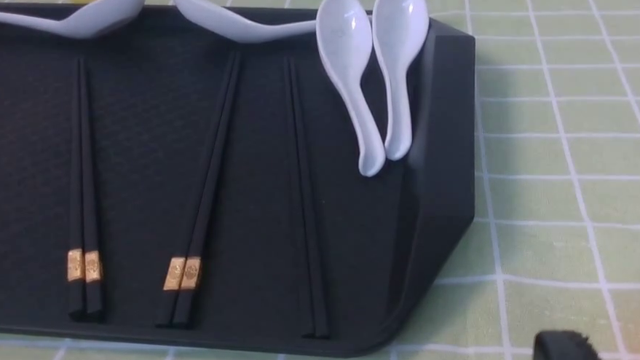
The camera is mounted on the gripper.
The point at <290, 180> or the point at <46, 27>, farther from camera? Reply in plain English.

Of the point at <290, 180> and the point at <46, 27>, the more distant from the viewpoint is the point at <46, 27>.

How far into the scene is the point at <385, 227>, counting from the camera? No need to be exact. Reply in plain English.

Measured from the camera, the point at <385, 227> is 344 mm away.

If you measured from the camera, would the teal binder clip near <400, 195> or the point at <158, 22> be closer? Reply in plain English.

I don't see the teal binder clip anywhere in the frame.

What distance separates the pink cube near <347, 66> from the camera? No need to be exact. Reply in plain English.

I don't see the pink cube anywhere in the frame.

